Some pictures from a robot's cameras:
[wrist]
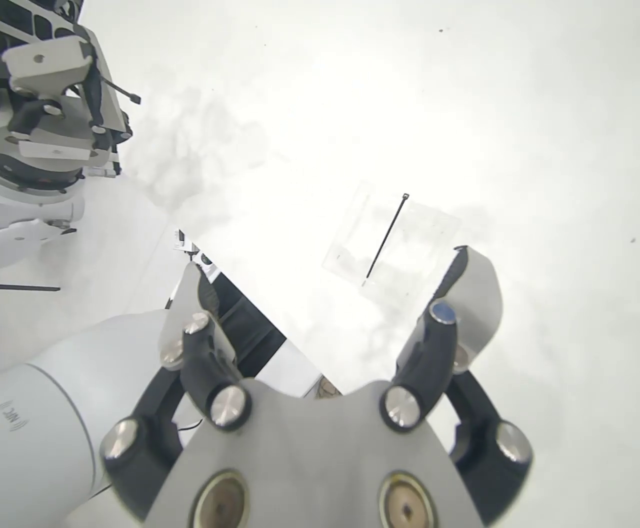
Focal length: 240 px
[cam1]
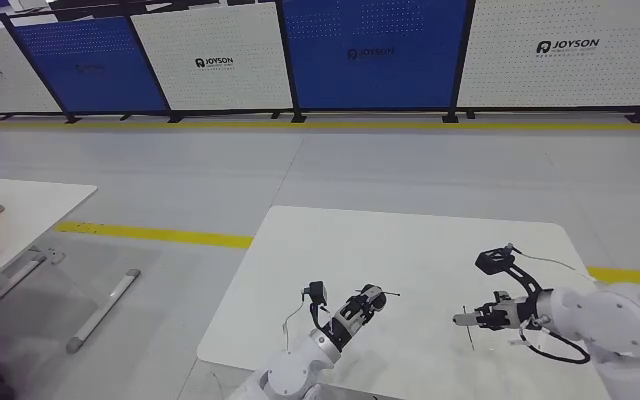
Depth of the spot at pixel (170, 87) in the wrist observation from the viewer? 335 mm
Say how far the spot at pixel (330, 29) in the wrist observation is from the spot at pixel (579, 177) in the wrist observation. 283 mm
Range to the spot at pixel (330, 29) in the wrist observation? 250 mm
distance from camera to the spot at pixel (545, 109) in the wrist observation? 193 mm
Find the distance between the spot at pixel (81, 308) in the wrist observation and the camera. 1740 mm
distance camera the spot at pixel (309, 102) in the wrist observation 264 mm
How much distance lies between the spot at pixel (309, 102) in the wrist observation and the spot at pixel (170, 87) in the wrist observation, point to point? 237 mm
